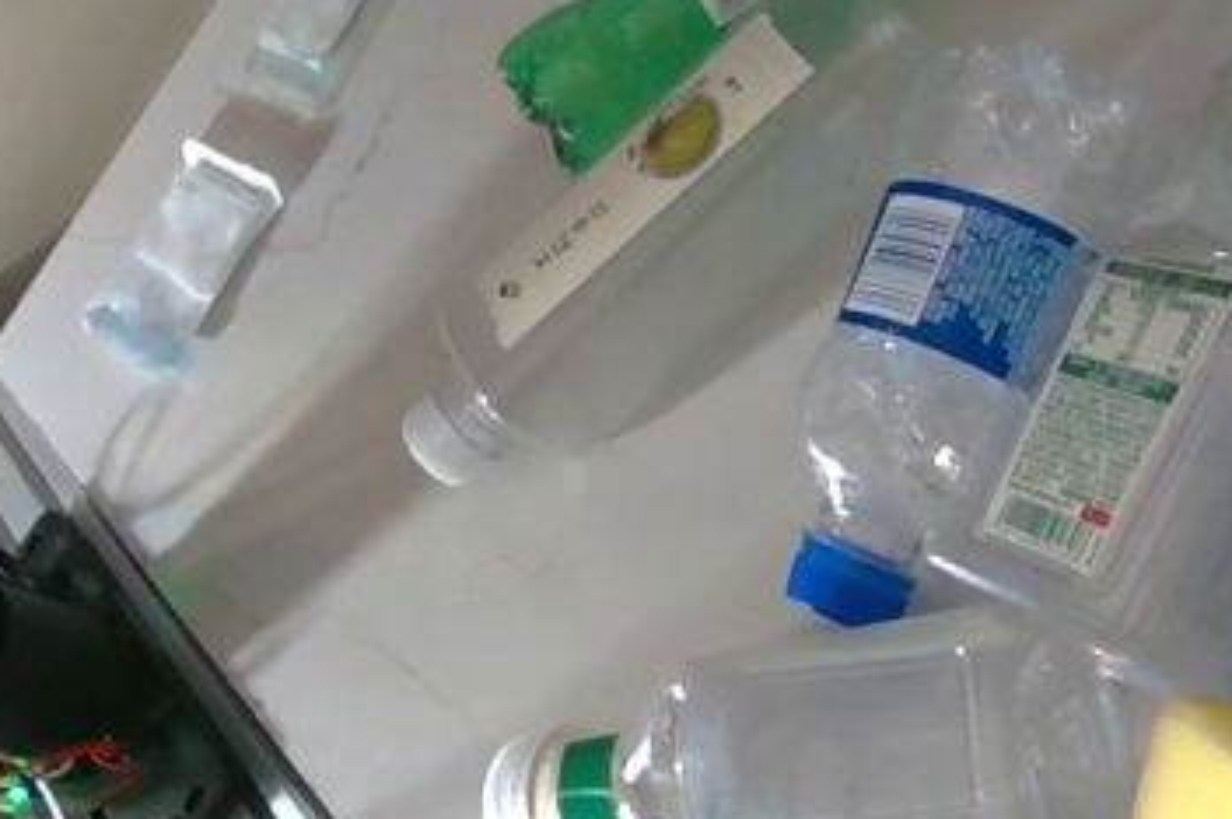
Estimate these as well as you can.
- Looking at this picture, how long is the blue-capped bottle near (974, 260)?
- 15.2 centimetres
- Estimate the camera's range to the blue-capped bottle near (974, 260).
- 33.7 centimetres
- How much is the distance from the blue cap near (841, 582) to the blue-capped bottle near (974, 260)?
- 8.7 centimetres
